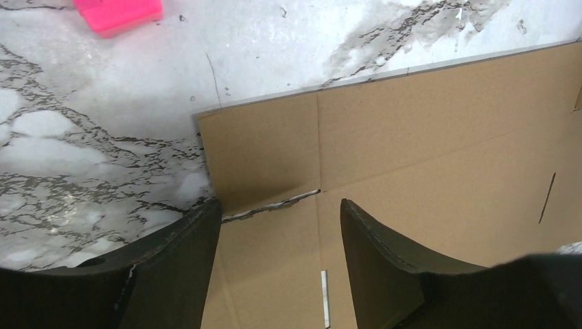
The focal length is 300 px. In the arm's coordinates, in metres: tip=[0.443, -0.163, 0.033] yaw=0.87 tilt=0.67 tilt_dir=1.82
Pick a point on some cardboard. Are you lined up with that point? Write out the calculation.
Cardboard: pixel (443, 145)
Going straight down, the gripper lands at: (269, 194)
Error right in the image ~ 0.125 m
Error up in the image ~ 0.014 m
Image right, in the arm's axes = (cos(yaw), sin(yaw)) = (cos(0.87), sin(0.87)) = (0.645, 0.764)
Image up, in the arm's axes = (-sin(yaw), cos(yaw)) = (-0.764, 0.645)
Move = error right * image right + error up * image up = 0.125 * (0.645, 0.764) + 0.014 * (-0.764, 0.645) = (0.070, 0.105) m
Target = tip + move = (0.443, -0.163) + (0.070, 0.105) = (0.513, -0.058) m
Distance to move = sqrt(0.070**2 + 0.105**2) = 0.126 m
Lined up (within 0.02 m)? 0.126 >= 0.02, so no
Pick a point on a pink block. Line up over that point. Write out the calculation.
Pink block: pixel (112, 16)
Going straight down, the gripper lands at: (269, 194)
Error right in the image ~ -0.059 m
Error up in the image ~ 0.082 m
Image right, in the arm's axes = (cos(yaw), sin(yaw)) = (cos(0.87), sin(0.87)) = (0.645, 0.764)
Image up, in the arm's axes = (-sin(yaw), cos(yaw)) = (-0.764, 0.645)
Move = error right * image right + error up * image up = -0.059 * (0.645, 0.764) + 0.082 * (-0.764, 0.645) = (-0.101, 0.008) m
Target = tip + move = (0.443, -0.163) + (-0.101, 0.008) = (0.342, -0.155) m
Distance to move = sqrt((-0.101)**2 + 0.008**2) = 0.101 m
Already lined up (within 0.02 m)? 0.101 >= 0.02, so no
